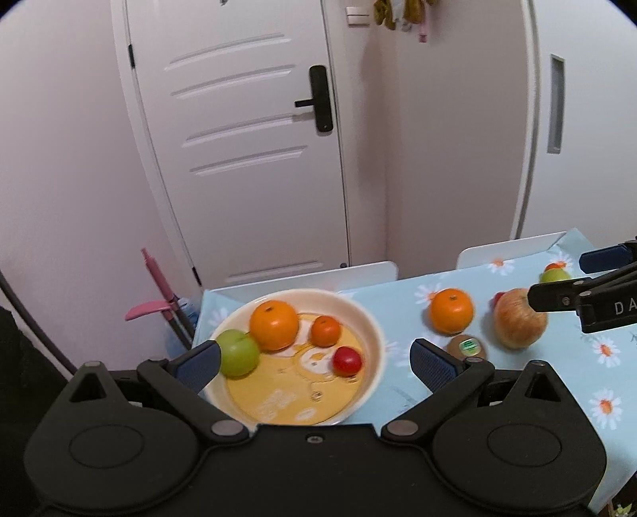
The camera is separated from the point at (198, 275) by 1418 mm.
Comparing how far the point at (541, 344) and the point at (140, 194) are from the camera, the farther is the point at (140, 194).
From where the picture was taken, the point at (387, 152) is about 1144 mm away.
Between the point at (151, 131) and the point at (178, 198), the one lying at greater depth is the point at (178, 198).
